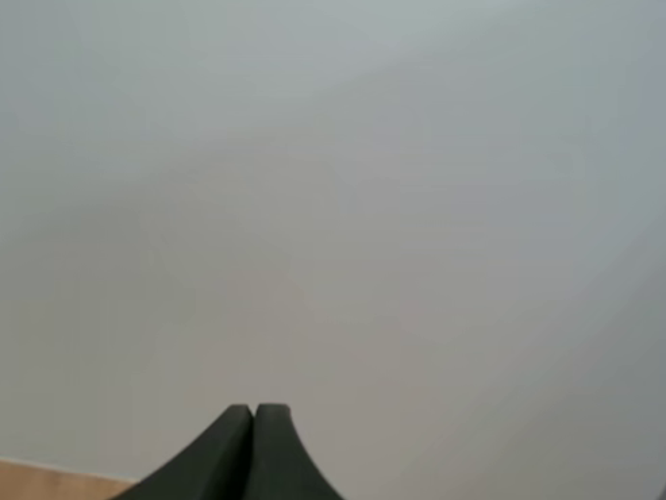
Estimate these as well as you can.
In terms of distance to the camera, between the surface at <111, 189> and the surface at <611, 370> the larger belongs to the surface at <611, 370>.
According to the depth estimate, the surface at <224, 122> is 340 millimeters from the camera.
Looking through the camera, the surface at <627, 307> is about 414 millimeters away.
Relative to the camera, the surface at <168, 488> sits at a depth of 70 millimeters.
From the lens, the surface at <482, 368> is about 417 millimeters away.
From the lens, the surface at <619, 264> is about 401 millimeters away.
